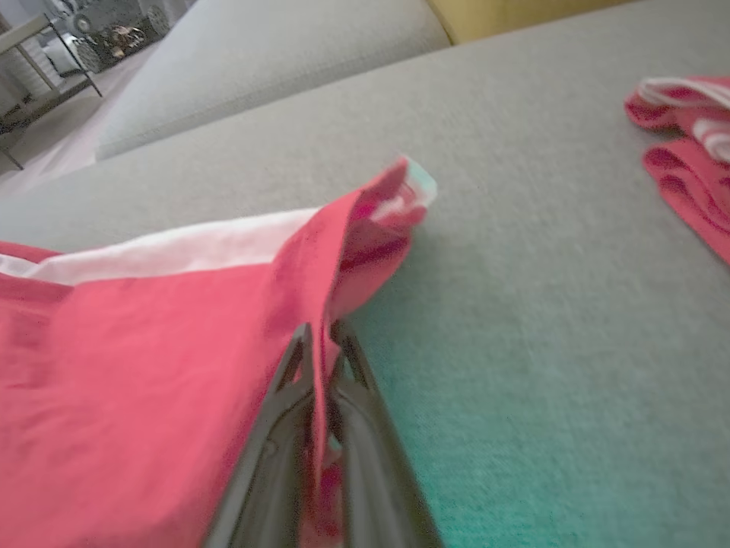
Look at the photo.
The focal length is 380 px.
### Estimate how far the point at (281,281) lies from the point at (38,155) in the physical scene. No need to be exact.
2302 mm

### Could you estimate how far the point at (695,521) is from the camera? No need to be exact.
100 mm

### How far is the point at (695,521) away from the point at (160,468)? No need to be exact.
153 mm

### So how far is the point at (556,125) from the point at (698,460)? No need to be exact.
165 mm

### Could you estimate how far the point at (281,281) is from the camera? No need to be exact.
135 mm

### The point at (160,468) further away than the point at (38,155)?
no

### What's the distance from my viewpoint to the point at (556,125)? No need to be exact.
211 mm

